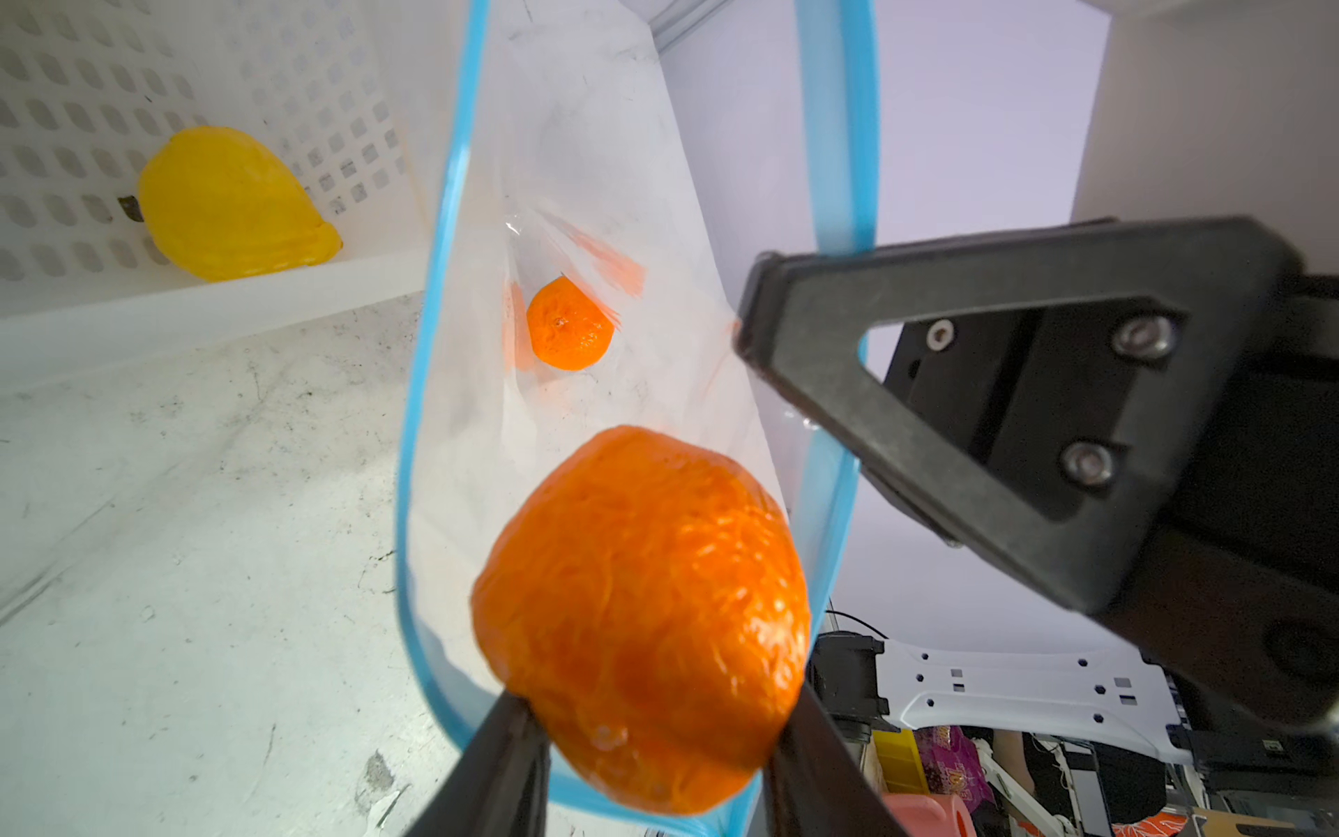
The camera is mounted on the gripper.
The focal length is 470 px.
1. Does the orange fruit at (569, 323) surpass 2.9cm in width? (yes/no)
Yes.
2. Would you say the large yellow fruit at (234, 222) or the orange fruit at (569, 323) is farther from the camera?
The orange fruit.
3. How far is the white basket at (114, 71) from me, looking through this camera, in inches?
7.3in.
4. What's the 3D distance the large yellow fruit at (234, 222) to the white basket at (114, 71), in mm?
88mm.
